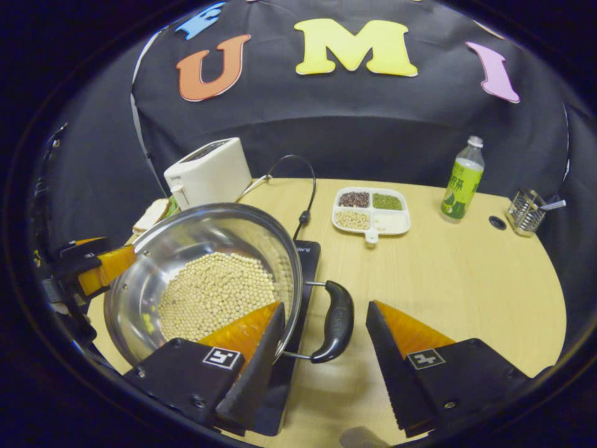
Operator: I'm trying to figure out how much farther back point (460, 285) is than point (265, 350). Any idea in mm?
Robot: 144 mm.
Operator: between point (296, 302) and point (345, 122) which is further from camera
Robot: Point (345, 122).
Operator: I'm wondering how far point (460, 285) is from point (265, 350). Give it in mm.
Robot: 318 mm.
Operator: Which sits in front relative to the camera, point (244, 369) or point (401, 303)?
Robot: Point (244, 369).
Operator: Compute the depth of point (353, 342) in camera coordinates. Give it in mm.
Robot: 209 mm.
